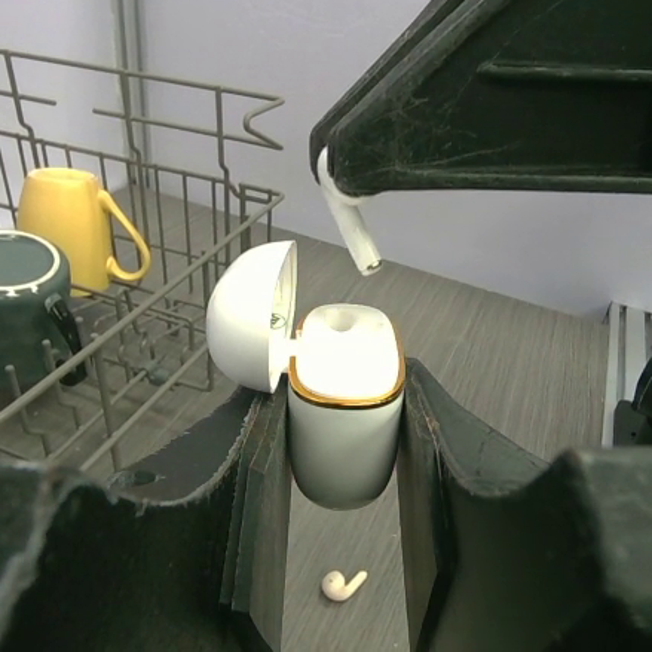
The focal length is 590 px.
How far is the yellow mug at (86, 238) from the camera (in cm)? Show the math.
Real size: about 11.6 cm
Edges: (31, 172), (119, 278)
Size in the image = sqrt((119 - 31)^2 + (278 - 172)^2) = 138 px
Distance from the camera = focal length * real size / size in the image = 590 * 11.6 / 138 = 49.6 cm
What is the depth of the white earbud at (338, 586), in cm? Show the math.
Real size: about 2.4 cm
Edges: (321, 586), (358, 586)
Size in the image = 358 - 321 = 37 px
Distance from the camera = focal length * real size / size in the image = 590 * 2.4 / 37 = 38.3 cm
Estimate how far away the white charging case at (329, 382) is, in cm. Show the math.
Real size: about 5.2 cm
Edges: (242, 254), (391, 472)
Size in the image = sqrt((391 - 242)^2 + (472 - 254)^2) = 264 px
Distance from the camera = focal length * real size / size in the image = 590 * 5.2 / 264 = 11.6 cm
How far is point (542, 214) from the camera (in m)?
0.709
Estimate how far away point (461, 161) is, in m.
0.123
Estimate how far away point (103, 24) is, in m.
0.779
